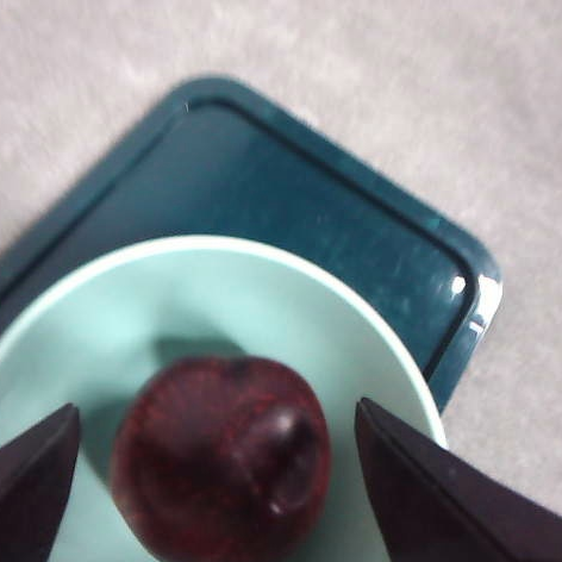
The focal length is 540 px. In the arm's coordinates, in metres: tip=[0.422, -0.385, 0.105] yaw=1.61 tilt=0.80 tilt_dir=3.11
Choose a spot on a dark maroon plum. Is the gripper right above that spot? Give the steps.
Dark maroon plum: at (219, 469)
Going straight down, the gripper lands at: (220, 426)
Gap right in the picture ~ 0.000 m
Gap up in the picture ~ -0.010 m
Picture right, in the arm's axes = (cos(yaw), sin(yaw)) = (cos(1.61), sin(1.61)) = (-0.039, 0.999)
Picture up, in the arm's axes = (-sin(yaw), cos(yaw)) = (-0.999, -0.039)
Move = gap right * picture right + gap up * picture up = 0.000 * (-0.039, 0.999) + (-0.010) * (-0.999, -0.039) = (0.010, 0.000) m
New position = tip + move = (0.422, -0.385) + (0.010, 0.000) = (0.432, -0.385) m
Length of the move = sqrt(0.010**2 + 0.000**2) = 0.010 m
Lined up (within 0.02 m)? 0.010 < 0.02, so yes
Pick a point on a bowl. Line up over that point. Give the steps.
Bowl: at (161, 300)
Going straight down, the gripper lands at: (220, 426)
Gap right in the picture ~ -0.016 m
Gap up in the picture ~ 0.043 m
Picture right, in the arm's axes = (cos(yaw), sin(yaw)) = (cos(1.61), sin(1.61)) = (-0.039, 0.999)
Picture up, in the arm's axes = (-sin(yaw), cos(yaw)) = (-0.999, -0.039)
Move = gap right * picture right + gap up * picture up = -0.016 * (-0.039, 0.999) + 0.043 * (-0.999, -0.039) = (-0.042, -0.018) m
New position = tip + move = (0.422, -0.385) + (-0.042, -0.018) = (0.380, -0.403) m
Length of the move = sqrt((-0.042)**2 + (-0.018)**2) = 0.046 m
Lined up to begin with (within 0.02 m)? 0.046 >= 0.02, so no
